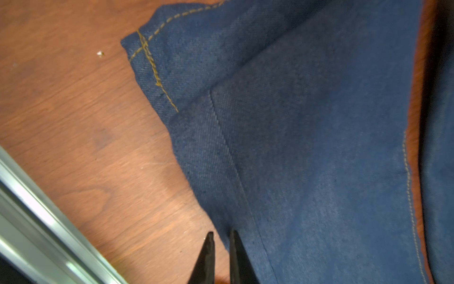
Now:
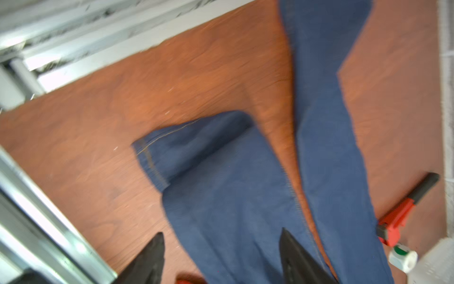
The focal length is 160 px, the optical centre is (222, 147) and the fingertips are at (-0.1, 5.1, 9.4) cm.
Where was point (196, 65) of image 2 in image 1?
out of view
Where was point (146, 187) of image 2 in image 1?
[156, 134]
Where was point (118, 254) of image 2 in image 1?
[115, 239]
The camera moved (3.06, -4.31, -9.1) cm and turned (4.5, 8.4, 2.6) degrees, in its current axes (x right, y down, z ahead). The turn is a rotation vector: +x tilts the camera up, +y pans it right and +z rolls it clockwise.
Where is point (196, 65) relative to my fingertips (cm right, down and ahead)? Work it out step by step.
In image 1: out of view, so can't triangulate
Depth ~ 19.2 cm
Right of the camera ~ -3.2 cm
Down from the camera ~ -9.2 cm
Offset = (right, down, depth) - fingertips = (-3.2, -9.2, 19.2) - (-0.1, 5.1, 9.4) = (-3.1, -14.3, 9.8) cm
Between the fingers? no
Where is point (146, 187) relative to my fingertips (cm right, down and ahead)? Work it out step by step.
In image 1: (156, 134)
Lens distortion: small, but non-square pixels can throw off triangulation
Depth ~ 19.4 cm
Right of the camera ~ -9.3 cm
Down from the camera ~ 4.5 cm
Offset = (right, down, depth) - fingertips = (-9.3, 4.5, 19.4) - (-0.1, 5.1, 9.4) = (-9.2, -0.6, 10.0) cm
Between the fingers? no
